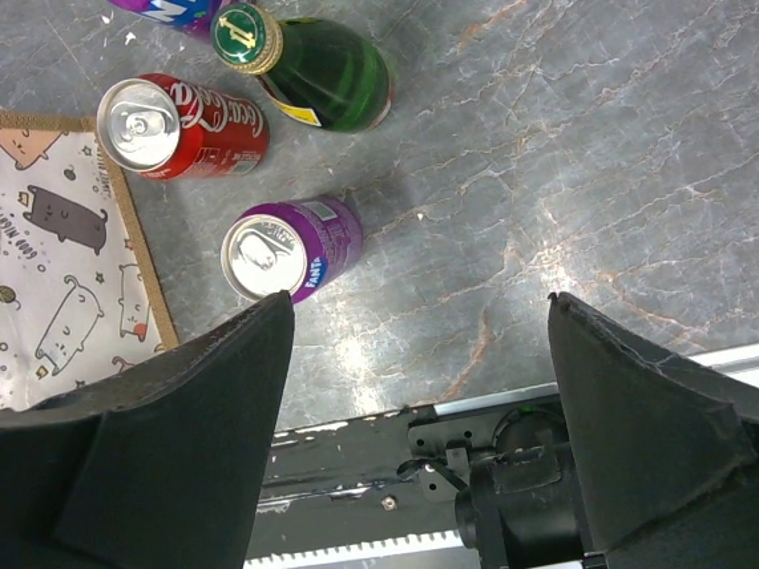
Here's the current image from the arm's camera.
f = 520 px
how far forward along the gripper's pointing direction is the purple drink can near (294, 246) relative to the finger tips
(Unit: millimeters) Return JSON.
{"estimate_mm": 112}
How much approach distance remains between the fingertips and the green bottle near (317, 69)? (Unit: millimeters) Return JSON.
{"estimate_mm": 158}
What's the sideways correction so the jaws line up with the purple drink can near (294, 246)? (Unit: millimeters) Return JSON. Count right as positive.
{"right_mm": -74}
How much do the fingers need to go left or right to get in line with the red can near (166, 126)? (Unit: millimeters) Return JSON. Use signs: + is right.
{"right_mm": -149}
